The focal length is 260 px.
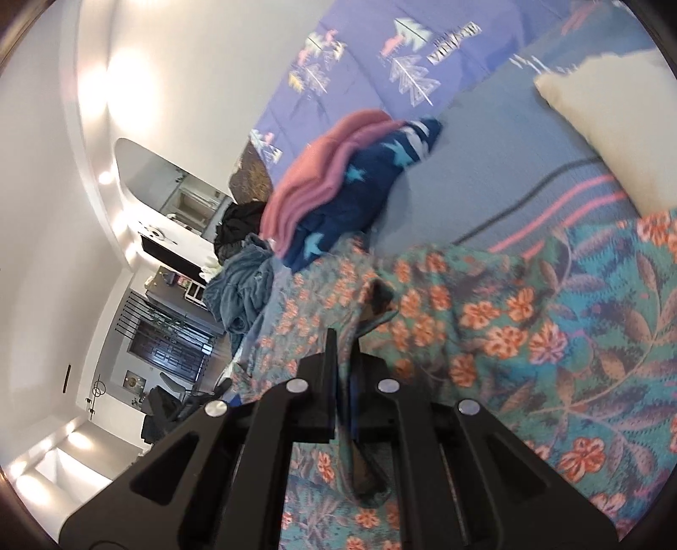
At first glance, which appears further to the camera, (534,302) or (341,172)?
(341,172)

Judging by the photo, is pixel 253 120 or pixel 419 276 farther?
pixel 253 120

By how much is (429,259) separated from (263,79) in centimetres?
131.9

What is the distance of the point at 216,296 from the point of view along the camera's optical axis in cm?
125.6

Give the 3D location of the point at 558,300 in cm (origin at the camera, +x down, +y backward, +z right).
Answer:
(1.4, -8.2, 9.5)

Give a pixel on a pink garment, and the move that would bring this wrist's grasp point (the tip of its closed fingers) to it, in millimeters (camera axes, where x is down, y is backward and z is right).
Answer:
(322,167), offset (-148, -145, -20)

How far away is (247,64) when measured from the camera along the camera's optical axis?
3.057 feet

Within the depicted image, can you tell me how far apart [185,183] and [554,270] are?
453.0cm

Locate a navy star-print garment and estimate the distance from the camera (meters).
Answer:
[364,199], 0.277 meters

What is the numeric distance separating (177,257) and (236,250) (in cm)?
299.0

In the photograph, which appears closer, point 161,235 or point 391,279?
point 391,279

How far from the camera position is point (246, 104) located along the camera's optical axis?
114.4 cm

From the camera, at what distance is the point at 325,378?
0.088 meters

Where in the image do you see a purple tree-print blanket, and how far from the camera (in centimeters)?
[381, 51], 54.3 centimeters

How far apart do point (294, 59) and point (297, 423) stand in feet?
4.145

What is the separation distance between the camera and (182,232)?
2848 mm

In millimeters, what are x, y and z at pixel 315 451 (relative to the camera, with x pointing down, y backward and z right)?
(151, -176, -20)

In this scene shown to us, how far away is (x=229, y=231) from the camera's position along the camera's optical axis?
1296 mm

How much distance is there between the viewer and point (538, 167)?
12.4 cm

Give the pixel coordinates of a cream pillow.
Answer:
(614,127)

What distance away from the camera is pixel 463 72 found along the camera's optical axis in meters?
0.378
